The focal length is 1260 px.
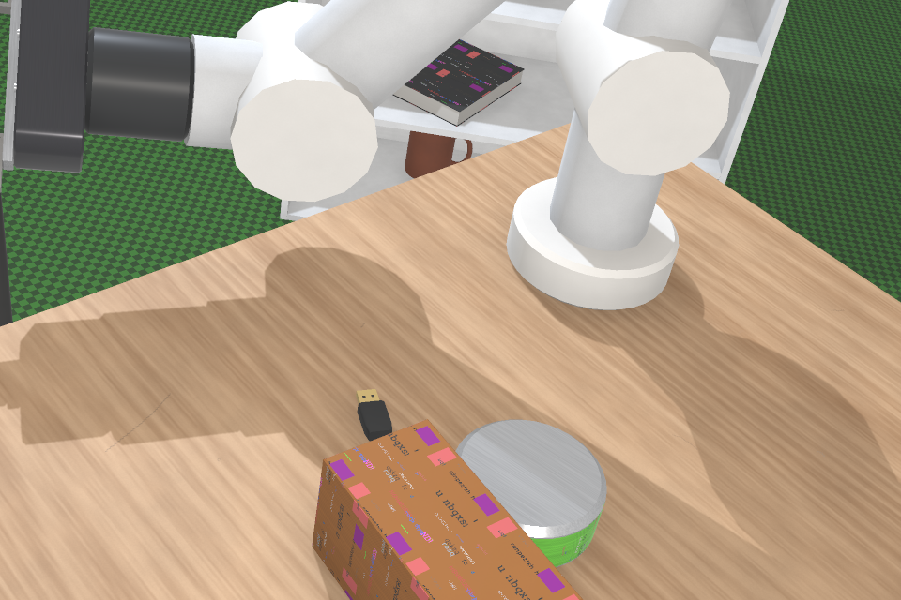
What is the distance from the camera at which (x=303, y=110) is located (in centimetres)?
74.6

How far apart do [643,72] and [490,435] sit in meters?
0.232

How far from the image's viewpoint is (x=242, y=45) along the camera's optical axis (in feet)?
2.513

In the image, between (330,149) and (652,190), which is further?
(652,190)

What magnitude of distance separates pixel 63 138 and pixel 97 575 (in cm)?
25.3

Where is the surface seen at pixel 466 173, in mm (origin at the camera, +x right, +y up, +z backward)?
(12, 95, -952)

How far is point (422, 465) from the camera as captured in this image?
24.54 inches

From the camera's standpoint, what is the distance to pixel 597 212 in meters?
0.825

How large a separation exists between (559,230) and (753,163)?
195.5 cm

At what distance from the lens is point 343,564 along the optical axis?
24.85 inches

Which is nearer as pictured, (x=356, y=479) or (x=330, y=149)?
(x=356, y=479)

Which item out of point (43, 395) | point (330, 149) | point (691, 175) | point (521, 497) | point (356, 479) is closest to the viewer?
point (356, 479)

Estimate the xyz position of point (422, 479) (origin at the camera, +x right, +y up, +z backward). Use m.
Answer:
(-0.014, -0.088, -0.616)

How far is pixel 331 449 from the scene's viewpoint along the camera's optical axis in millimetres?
715

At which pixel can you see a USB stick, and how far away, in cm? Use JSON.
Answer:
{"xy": [373, 414], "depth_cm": 72.8}

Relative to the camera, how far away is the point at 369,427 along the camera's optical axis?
0.721 m

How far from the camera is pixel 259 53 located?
763mm

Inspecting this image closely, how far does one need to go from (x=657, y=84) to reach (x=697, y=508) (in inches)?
9.81
